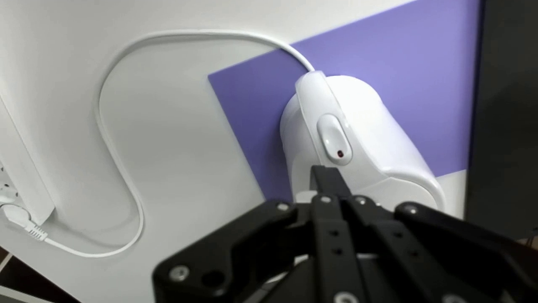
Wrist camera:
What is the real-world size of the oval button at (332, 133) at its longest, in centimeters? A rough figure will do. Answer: Estimated 4 cm.
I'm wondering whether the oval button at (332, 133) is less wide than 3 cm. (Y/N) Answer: Y
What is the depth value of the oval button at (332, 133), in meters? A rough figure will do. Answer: 0.22 m, roughly.
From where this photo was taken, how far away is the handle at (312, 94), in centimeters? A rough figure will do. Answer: Around 25 cm.
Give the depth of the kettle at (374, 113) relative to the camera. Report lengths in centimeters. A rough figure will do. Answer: 28 cm, roughly.
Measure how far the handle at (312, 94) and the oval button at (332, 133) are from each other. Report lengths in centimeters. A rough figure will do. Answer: ~4 cm
